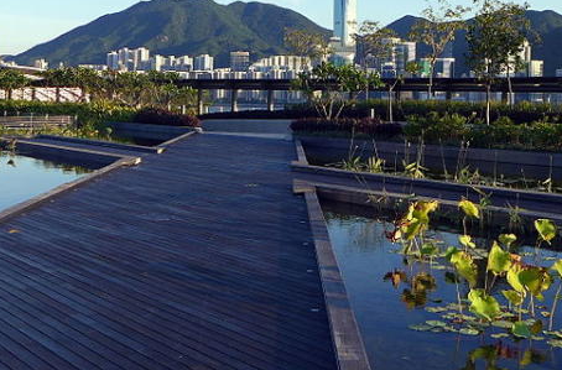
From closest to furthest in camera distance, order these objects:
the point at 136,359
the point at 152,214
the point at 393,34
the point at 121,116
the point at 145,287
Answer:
1. the point at 136,359
2. the point at 145,287
3. the point at 152,214
4. the point at 121,116
5. the point at 393,34

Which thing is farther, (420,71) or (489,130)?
(420,71)

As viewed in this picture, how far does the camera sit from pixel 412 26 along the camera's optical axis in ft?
136

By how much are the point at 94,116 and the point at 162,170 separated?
2073cm

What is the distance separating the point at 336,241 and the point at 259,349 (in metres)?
5.61

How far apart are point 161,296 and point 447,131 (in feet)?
54.7

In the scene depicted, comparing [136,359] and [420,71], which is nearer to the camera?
[136,359]

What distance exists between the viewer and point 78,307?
715cm

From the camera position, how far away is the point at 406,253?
35.0ft

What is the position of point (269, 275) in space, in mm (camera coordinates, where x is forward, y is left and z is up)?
(8348, 151, -1068)

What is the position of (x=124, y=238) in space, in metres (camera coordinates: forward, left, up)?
(10.32, 2.37, -0.79)

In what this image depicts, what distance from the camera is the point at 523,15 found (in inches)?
1344

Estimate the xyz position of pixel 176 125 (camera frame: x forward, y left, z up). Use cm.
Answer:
(3053, 476, 271)

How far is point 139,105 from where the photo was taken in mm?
45909

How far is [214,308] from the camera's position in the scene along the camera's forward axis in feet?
23.6

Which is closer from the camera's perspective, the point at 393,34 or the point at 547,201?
the point at 547,201

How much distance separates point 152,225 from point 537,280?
634 centimetres

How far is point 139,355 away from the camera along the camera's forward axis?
594 centimetres

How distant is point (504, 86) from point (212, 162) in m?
25.1

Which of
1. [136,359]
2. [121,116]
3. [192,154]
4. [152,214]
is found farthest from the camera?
[121,116]

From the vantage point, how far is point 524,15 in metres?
34.5

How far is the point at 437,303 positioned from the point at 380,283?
96cm

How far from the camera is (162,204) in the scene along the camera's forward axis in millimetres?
13137
